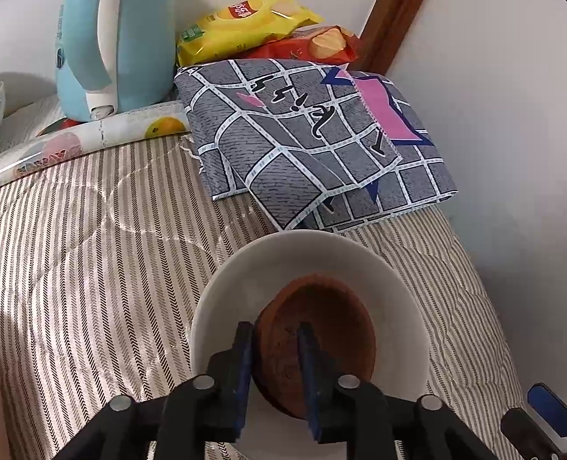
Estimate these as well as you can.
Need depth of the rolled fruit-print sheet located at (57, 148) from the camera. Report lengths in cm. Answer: 18 cm
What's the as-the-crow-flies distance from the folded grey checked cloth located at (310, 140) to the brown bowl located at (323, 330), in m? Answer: 0.15 m
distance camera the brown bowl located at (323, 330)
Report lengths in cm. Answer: 13 cm
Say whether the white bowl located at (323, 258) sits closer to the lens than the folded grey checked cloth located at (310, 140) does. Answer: yes
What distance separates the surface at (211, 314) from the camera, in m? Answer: 0.11 m
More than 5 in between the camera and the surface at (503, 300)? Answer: yes
